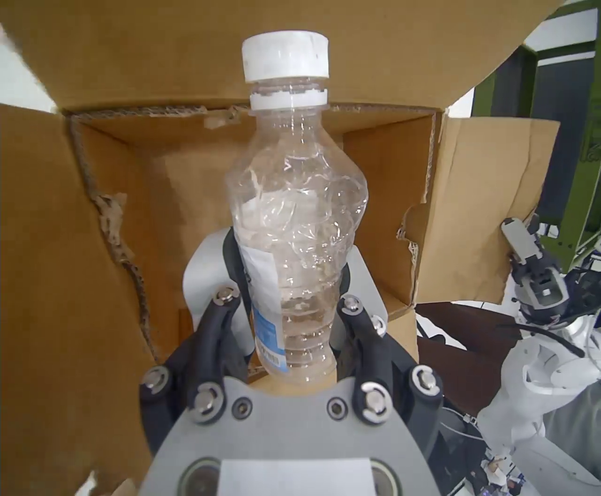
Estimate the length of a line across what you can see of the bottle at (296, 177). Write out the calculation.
Actual span: about 16.6 cm
Edge pixels: (280, 31), (319, 381)
Span in pixels = sqrt((319 - 280)^2 + (381 - 31)^2) = 352 px
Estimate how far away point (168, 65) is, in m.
0.11
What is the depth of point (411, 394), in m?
0.07
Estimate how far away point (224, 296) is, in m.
0.09
